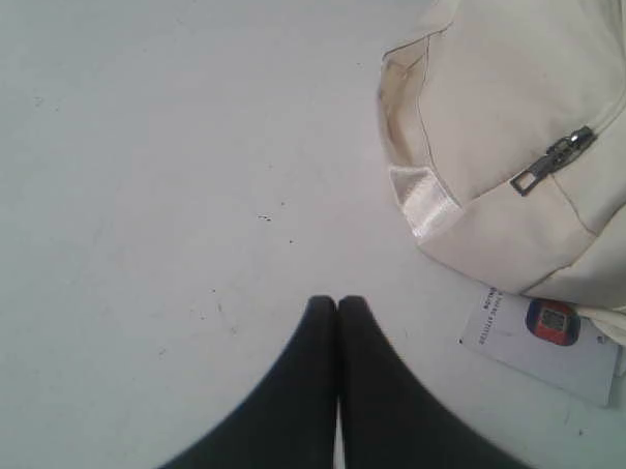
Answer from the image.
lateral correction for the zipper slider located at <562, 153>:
Right.
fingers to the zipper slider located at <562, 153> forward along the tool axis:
5 in.
